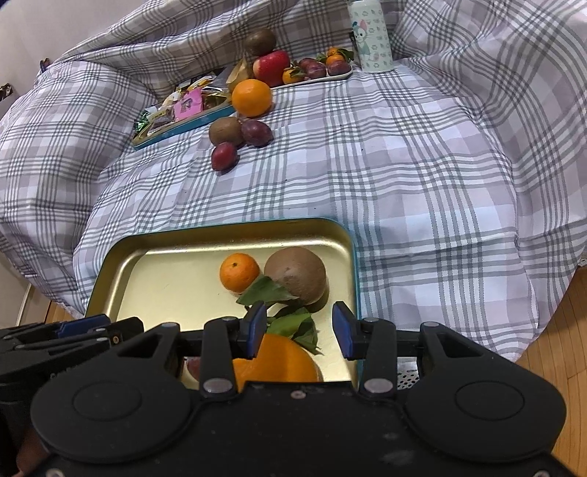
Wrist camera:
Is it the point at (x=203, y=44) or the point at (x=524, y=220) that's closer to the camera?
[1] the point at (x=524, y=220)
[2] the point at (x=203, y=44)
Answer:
1
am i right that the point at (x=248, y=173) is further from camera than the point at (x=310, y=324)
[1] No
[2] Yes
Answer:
2
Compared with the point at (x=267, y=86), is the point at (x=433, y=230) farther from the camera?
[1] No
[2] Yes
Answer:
1
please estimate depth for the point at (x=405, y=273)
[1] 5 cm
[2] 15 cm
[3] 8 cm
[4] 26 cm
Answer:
4
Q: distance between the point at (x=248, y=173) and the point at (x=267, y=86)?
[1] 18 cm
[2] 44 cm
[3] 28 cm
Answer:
1
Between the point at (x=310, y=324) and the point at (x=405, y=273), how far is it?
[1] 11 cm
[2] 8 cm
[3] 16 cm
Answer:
1
